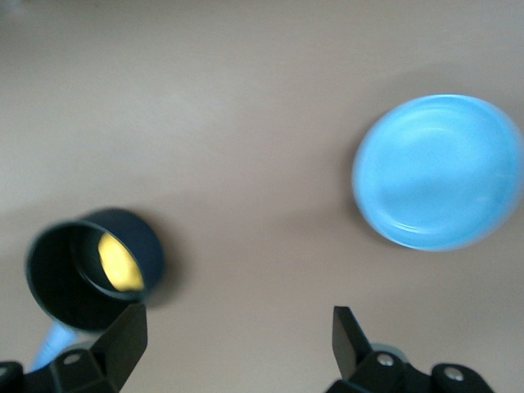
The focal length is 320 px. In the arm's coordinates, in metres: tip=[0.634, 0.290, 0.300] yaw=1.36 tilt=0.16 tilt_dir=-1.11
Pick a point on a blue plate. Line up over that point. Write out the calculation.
Blue plate: at (438, 172)
Where the gripper would land: (280, 195)
Offset right in the image: about 0.210 m
Offset up in the image: about 0.034 m
Image right, in the arm's axes = (cos(yaw), sin(yaw)) = (cos(1.36), sin(1.36)) = (0.209, 0.978)
Image up, in the arm's axes = (-sin(yaw), cos(yaw)) = (-0.978, 0.209)
Move = offset right * image right + offset up * image up = 0.210 * (0.209, 0.978) + 0.034 * (-0.978, 0.209) = (0.011, 0.212) m
New position = tip + move = (0.634, 0.290) + (0.011, 0.212) = (0.645, 0.502) m
Length of the move = sqrt(0.011^2 + 0.212^2) = 0.212 m
Lined up to begin with (within 0.02 m)? 0.212 >= 0.02, so no
